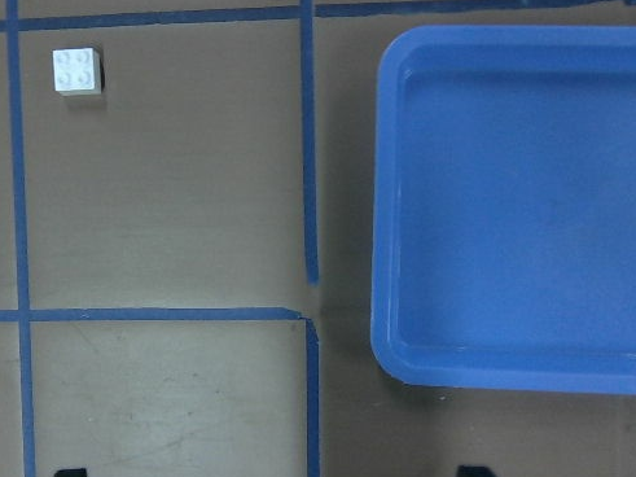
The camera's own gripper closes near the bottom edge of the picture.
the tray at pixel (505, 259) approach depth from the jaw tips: 309 millimeters
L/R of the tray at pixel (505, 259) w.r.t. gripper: Right
